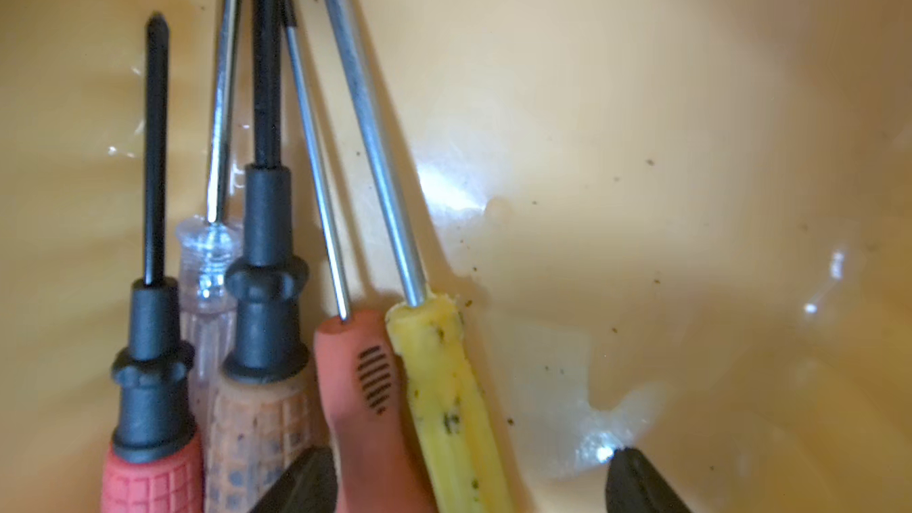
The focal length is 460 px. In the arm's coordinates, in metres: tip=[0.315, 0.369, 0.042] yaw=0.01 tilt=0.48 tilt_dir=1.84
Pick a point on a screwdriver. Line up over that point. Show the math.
Screwdriver: pixel (424, 322)
Where the gripper would land: (460, 468)
Error right in the image ~ -0.008 m
Error up in the image ~ 0.028 m
Image right, in the arm's axes = (cos(yaw), sin(yaw)) = (cos(0.01), sin(0.01)) = (1.000, 0.010)
Image up, in the arm's axes = (-sin(yaw), cos(yaw)) = (-0.010, 1.000)
Move = error right * image right + error up * image up = -0.008 * (1.000, 0.010) + 0.028 * (-0.010, 1.000) = (-0.008, 0.028) m
New position = tip + move = (0.315, 0.369) + (-0.008, 0.028) = (0.307, 0.397) m
Length of the move = sqrt((-0.008)**2 + 0.028**2) = 0.029 m
Lined up to begin with (within 0.02 m)? 0.029 >= 0.02, so no
